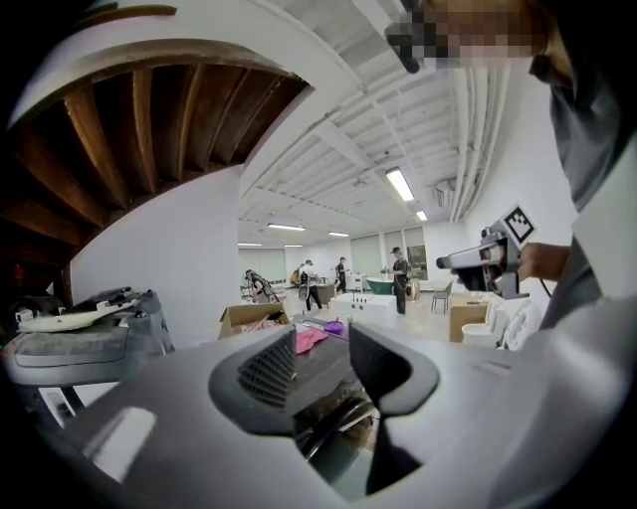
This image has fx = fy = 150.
Operator: Range to point (265, 317)? Round it.
Robot: The camera is 1.3 meters from point (265, 317).
Operator: How much distance separates the camera from point (286, 247)? Round it.
Robot: 5.3 meters, roughly.
Operator: Please report the distance between the lens and point (355, 140). Round it.
Robot: It's roughly 1.5 meters from the lens.
Operator: Which is farther from the spot the photo was taken from, point (313, 153) or point (251, 230)?
Robot: That would be point (251, 230).
Operator: From the camera, how far is point (318, 369)? Round it.
Robot: It's about 0.5 meters away.
